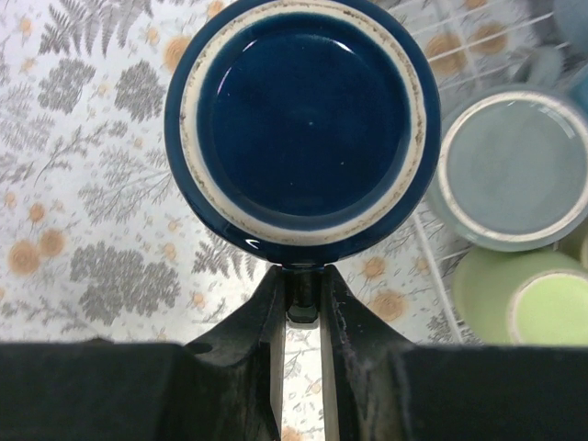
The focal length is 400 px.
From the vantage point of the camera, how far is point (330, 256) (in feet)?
0.386

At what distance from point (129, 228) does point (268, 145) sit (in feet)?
1.166

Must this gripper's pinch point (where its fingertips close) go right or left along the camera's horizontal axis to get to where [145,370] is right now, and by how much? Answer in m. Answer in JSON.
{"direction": "left", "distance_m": 0.016}

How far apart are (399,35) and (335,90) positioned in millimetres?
23

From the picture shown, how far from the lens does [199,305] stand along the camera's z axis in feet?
1.358

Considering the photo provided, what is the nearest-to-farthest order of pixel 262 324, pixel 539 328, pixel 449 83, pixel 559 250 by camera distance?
pixel 262 324 < pixel 539 328 < pixel 559 250 < pixel 449 83

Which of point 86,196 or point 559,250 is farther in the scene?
point 86,196

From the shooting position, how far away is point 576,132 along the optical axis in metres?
0.227

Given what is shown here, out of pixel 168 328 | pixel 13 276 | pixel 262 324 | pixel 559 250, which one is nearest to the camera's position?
pixel 262 324

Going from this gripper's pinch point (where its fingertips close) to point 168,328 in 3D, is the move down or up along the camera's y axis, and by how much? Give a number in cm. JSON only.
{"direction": "down", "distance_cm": 9.4}

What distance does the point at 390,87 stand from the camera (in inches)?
4.47

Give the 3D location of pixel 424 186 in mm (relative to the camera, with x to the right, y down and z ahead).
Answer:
(38, -10, 115)

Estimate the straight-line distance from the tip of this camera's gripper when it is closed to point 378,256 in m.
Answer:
0.242

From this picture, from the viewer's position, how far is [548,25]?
13.63 inches

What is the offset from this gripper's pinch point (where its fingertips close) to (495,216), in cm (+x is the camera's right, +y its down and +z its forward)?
(11.9, -2.3, 8.8)

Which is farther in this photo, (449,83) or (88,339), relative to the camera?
(88,339)

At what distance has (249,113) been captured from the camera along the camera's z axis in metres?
0.117

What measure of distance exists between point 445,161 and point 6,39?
1.634 ft

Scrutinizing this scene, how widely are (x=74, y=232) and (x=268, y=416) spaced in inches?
17.22

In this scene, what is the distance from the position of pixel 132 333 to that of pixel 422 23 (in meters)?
0.428

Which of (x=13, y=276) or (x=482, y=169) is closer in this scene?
(x=482, y=169)

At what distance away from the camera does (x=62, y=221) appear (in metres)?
0.444

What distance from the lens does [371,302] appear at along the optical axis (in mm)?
380

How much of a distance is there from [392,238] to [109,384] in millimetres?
360

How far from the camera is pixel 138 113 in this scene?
42.5 centimetres

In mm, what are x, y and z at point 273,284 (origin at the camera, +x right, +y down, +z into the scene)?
(-6, 19, 119)

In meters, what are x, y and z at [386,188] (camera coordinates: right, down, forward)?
(0.027, -0.009, 0.114)
